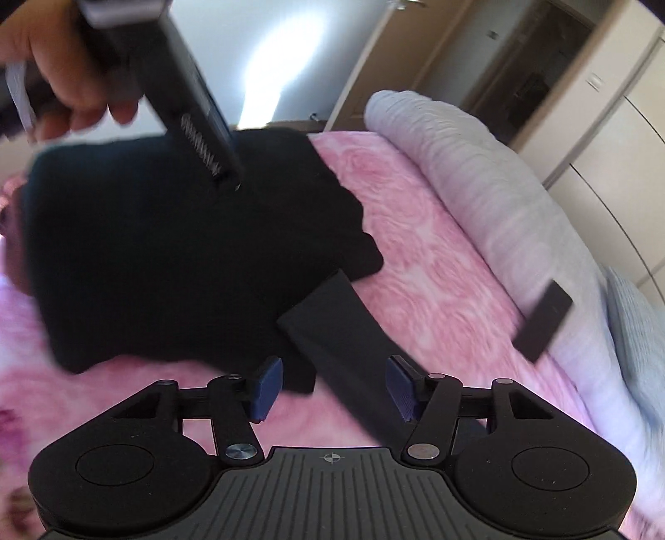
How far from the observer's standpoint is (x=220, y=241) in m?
0.299

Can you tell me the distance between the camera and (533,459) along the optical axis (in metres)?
0.047

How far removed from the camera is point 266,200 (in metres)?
0.363

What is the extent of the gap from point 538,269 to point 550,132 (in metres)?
1.556

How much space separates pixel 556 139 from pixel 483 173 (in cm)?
146.3

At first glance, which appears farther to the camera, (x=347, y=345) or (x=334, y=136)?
(x=334, y=136)

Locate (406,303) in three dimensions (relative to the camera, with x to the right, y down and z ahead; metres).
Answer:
(0.117, 0.016, 0.397)

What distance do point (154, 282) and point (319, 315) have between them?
0.514 ft

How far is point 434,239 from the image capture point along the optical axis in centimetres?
51.8

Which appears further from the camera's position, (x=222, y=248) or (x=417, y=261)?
(x=417, y=261)

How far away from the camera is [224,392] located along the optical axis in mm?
86

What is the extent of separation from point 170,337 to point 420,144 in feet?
1.963

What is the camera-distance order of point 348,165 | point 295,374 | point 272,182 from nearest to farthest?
point 295,374 < point 272,182 < point 348,165

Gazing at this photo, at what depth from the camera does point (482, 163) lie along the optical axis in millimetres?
544

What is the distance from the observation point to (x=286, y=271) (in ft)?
1.037

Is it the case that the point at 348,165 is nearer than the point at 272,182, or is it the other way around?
the point at 272,182

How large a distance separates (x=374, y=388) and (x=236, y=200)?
0.253 m

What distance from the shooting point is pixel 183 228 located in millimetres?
288

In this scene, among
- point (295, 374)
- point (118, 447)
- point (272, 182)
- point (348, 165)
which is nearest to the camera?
point (118, 447)

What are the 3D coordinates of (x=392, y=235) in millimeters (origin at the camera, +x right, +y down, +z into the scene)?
(119, -88, 475)

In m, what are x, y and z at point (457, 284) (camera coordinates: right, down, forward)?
(0.230, -0.010, 0.473)

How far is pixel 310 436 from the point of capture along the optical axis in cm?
26.4

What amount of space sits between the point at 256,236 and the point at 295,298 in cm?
8.0
